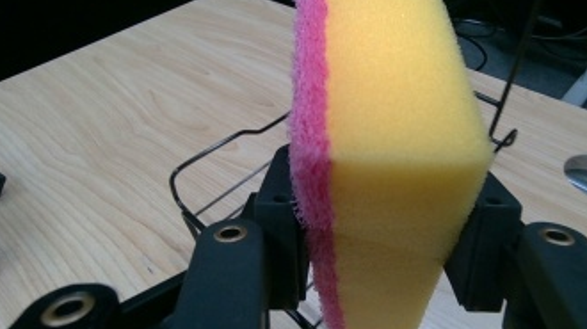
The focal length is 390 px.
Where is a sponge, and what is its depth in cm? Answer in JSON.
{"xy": [390, 146], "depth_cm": 4.7}
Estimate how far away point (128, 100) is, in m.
0.396
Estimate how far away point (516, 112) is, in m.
0.366
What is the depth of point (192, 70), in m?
0.433
